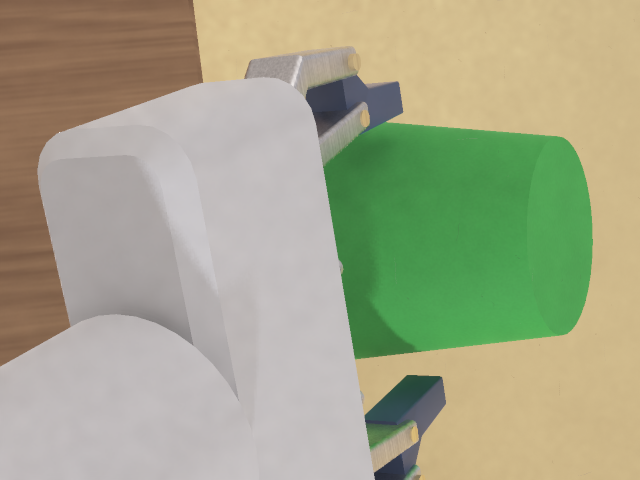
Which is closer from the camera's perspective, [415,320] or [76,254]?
[76,254]

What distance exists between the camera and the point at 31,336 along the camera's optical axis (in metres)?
0.449

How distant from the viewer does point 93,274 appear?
25.8cm

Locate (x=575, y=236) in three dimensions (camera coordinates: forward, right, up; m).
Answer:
(0.367, 0.075, 0.001)

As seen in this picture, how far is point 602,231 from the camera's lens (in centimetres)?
123.5

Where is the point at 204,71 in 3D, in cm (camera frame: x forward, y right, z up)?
(121.2, -11.2, 16.3)

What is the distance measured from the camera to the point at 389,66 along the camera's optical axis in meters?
1.240

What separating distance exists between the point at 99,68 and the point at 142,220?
0.783 ft

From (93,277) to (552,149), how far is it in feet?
0.488

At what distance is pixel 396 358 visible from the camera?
1180mm

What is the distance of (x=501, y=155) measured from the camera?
34.5 cm

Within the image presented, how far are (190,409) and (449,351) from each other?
967 mm

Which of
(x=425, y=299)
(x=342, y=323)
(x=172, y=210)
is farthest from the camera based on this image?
(x=425, y=299)

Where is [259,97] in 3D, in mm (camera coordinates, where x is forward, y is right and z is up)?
(274, -13, 31)

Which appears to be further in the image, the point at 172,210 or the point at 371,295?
the point at 371,295

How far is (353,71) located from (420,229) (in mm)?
48

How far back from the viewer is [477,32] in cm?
126.1

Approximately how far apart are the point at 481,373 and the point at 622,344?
0.144 metres

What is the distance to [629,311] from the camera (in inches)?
48.09

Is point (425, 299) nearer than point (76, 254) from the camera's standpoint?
No

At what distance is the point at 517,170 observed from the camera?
0.339m

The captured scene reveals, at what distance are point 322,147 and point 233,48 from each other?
929 mm

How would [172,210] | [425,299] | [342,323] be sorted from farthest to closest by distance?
[425,299] > [342,323] > [172,210]
